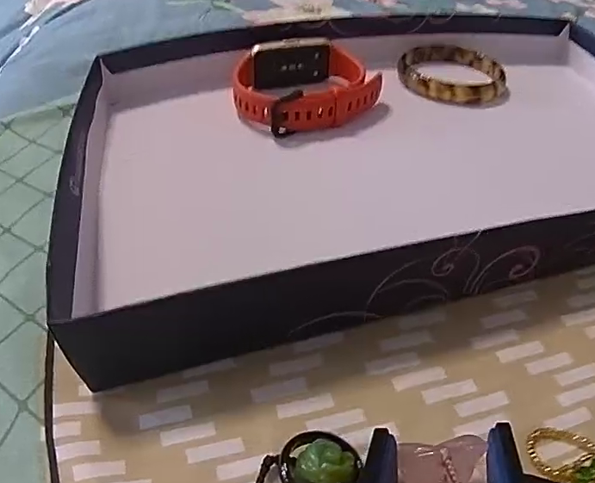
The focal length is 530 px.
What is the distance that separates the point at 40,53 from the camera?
0.477 metres

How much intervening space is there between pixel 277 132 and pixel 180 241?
0.073m

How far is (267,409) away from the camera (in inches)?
5.66

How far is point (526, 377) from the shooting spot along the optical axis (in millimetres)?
145

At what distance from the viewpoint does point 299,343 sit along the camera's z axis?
0.524 feet

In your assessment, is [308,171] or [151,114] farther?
[151,114]

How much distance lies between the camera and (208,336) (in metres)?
0.147

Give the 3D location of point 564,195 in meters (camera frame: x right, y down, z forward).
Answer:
(0.114, -0.023, 0.209)

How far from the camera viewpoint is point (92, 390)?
0.488 feet

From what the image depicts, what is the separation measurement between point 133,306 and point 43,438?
54mm

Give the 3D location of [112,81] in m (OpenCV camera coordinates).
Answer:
(-0.104, -0.087, 0.268)

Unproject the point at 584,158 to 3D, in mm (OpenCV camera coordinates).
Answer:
(137, -44, 230)

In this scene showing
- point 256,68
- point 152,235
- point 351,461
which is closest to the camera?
point 351,461

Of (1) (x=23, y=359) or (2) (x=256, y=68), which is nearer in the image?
(1) (x=23, y=359)

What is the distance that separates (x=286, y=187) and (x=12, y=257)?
4.64 inches

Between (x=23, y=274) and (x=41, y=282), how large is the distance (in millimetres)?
12

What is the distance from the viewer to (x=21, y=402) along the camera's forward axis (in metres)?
0.147

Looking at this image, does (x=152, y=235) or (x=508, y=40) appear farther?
(x=508, y=40)

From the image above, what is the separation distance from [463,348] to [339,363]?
3.9 centimetres

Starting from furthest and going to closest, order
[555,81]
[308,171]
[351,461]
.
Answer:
[555,81] > [308,171] > [351,461]

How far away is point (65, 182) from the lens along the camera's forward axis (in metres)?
0.178

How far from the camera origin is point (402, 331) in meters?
0.161
